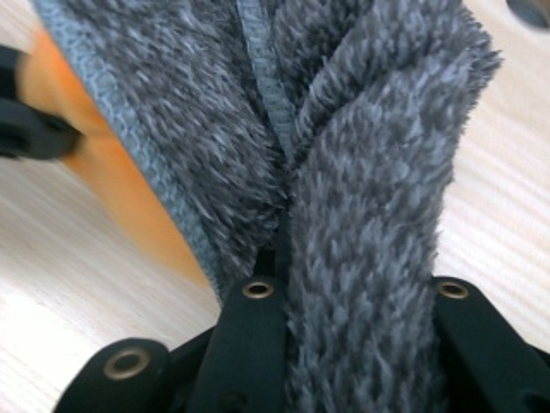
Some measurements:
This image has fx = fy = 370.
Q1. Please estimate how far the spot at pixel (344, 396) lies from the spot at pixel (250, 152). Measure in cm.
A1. 6.5 cm

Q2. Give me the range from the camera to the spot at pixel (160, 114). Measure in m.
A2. 0.095 m

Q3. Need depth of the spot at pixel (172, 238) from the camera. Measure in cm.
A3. 11.9 cm

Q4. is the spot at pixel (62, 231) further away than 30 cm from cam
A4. no

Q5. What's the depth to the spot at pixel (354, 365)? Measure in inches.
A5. 2.4 in

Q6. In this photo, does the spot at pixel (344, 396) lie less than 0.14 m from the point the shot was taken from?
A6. yes

